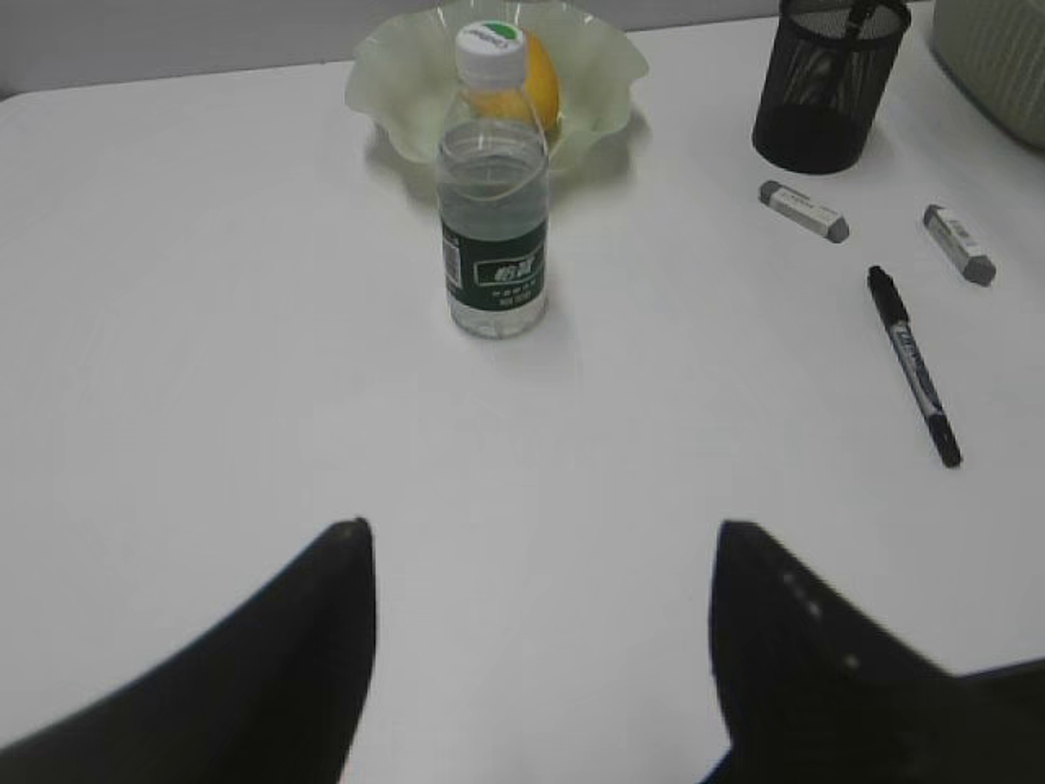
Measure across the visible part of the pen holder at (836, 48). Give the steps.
Physical size: about 7.3 cm
Edges: (768, 69), (880, 93)
Size in pixels = sqrt((880 - 768)^2 + (93 - 69)^2) = 115 px
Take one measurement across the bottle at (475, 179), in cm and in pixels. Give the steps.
Physical size: about 5.5 cm
Edges: (436, 179), (547, 179)
Size in pixels = 547 - 436 = 111 px
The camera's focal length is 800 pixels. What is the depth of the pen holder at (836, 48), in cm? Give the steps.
Distance = focal length * physical size / size in pixels = 800 * 7.3 / 115 = 50.8 cm
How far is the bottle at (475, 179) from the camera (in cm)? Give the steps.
Distance = focal length * physical size / size in pixels = 800 * 5.5 / 111 = 39.6 cm
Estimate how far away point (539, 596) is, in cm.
36.5
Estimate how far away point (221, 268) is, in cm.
51.0
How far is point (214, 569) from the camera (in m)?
0.376
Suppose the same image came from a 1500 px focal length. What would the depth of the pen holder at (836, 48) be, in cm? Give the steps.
Distance = focal length * physical size / size in pixels = 1500 * 7.3 / 115 = 95.2 cm
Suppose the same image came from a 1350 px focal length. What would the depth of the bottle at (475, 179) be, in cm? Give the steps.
Distance = focal length * physical size / size in pixels = 1350 * 5.5 / 111 = 66.9 cm
